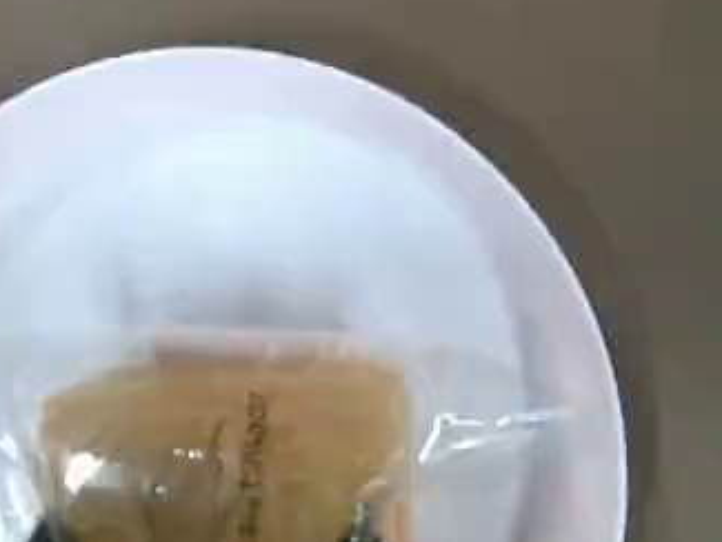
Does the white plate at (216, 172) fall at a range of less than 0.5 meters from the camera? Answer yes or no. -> yes
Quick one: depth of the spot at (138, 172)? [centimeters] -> about 20.3 centimeters
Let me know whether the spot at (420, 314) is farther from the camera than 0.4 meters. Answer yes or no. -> no
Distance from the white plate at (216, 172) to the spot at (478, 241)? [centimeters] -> about 6.3 centimeters
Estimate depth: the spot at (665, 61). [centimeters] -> about 20.4 centimeters
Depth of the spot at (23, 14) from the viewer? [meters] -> about 0.209 meters
